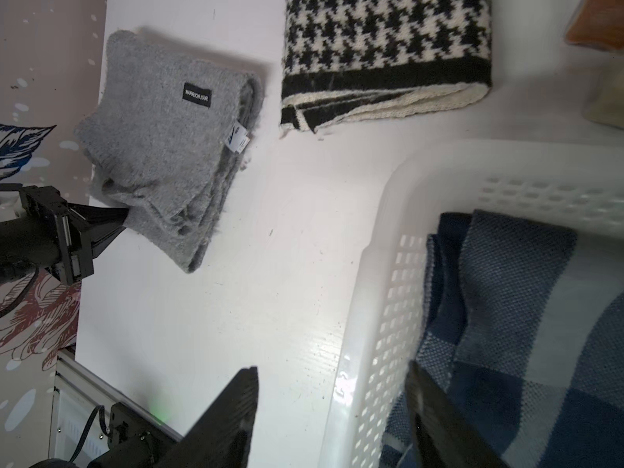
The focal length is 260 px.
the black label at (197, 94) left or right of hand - left
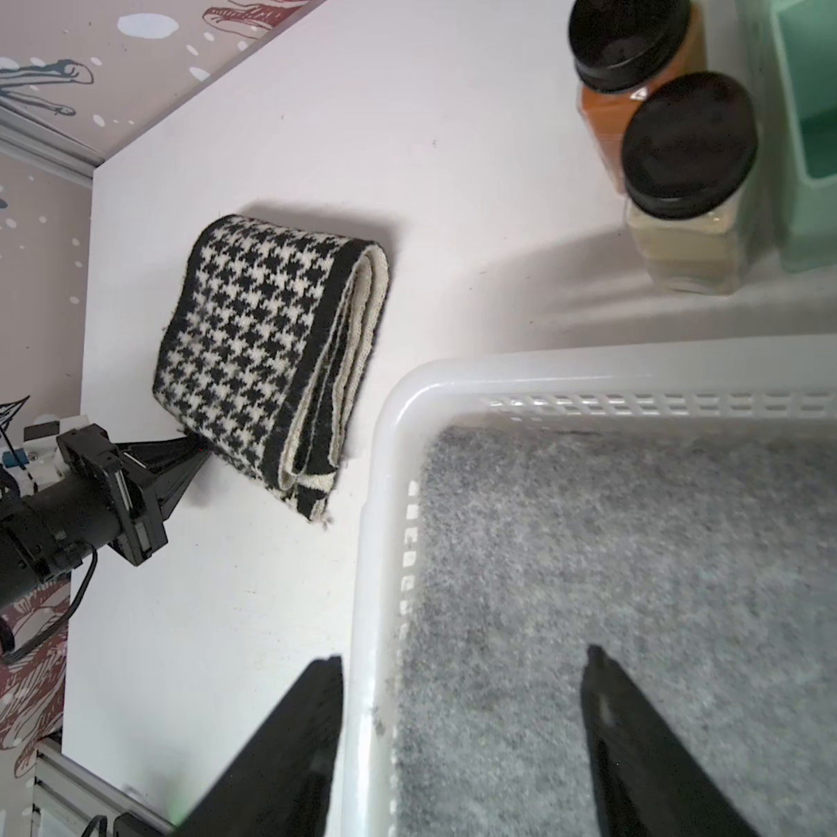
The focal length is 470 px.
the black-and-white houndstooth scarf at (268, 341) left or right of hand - left
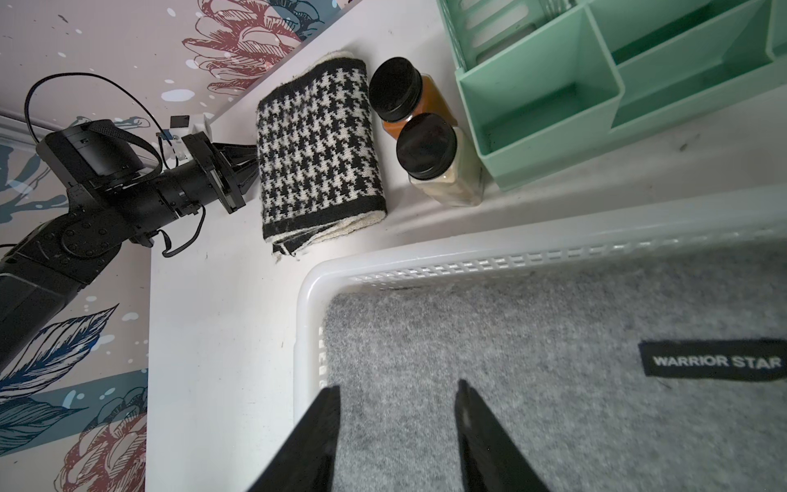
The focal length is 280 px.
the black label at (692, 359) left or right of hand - right
